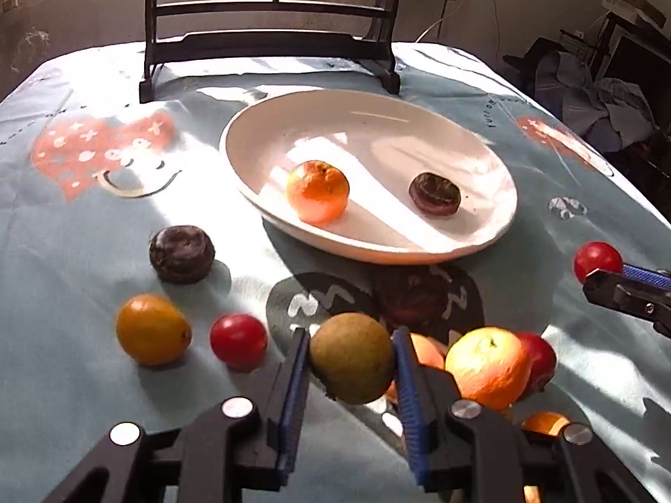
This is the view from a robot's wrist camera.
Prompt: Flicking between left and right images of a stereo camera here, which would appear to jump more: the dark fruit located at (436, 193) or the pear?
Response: the pear

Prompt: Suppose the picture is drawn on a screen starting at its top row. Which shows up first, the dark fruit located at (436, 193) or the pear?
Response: the dark fruit

